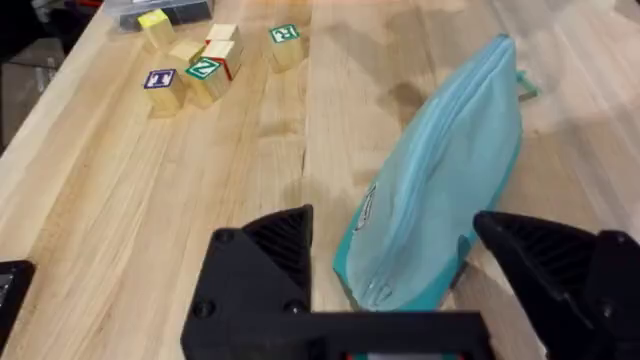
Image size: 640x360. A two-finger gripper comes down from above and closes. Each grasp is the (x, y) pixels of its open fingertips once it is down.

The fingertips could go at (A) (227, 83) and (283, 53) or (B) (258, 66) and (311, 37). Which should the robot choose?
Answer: B

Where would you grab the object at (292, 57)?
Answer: [[263, 59], [309, 45]]

